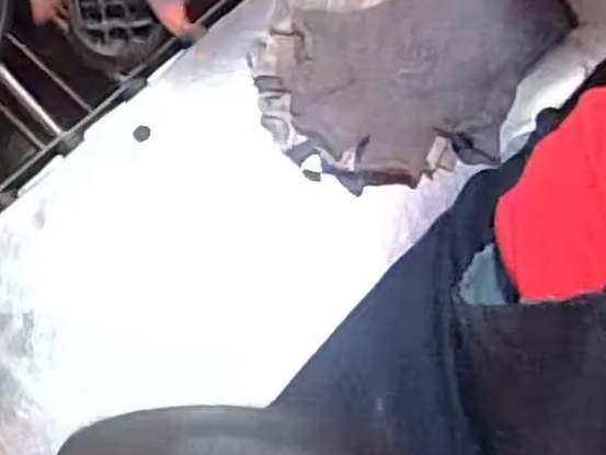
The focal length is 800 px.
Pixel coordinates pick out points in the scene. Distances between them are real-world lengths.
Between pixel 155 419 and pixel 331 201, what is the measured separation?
21.4cm

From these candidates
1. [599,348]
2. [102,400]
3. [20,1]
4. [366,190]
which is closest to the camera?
[599,348]

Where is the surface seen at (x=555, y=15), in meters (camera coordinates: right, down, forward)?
(0.174, -0.151, 0.587)

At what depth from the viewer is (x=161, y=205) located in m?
0.55

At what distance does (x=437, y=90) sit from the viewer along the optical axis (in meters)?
0.56

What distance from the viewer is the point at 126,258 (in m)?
0.53

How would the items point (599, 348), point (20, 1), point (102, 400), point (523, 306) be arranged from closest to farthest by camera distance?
1. point (599, 348)
2. point (523, 306)
3. point (102, 400)
4. point (20, 1)

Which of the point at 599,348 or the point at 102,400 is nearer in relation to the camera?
the point at 599,348

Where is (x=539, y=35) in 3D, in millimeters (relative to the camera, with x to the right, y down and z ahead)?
(163, -136, 584)

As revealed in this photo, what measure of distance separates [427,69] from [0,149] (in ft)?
1.04

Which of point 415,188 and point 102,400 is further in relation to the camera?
point 415,188

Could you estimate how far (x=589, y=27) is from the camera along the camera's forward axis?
606 millimetres

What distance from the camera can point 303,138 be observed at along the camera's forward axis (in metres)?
0.55

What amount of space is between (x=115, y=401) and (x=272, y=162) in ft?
0.62

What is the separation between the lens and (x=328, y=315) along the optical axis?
21.15 inches

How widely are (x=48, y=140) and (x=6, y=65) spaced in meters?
0.07

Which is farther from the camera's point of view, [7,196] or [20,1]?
[20,1]

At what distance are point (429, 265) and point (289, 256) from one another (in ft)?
0.32

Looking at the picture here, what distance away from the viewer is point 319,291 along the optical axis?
0.55 metres

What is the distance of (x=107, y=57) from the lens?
57.8 cm

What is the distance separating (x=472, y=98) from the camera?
0.56 metres

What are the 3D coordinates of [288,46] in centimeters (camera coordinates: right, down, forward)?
(-1.0, -12.9, 56.4)

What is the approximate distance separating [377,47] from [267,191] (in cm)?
12.7
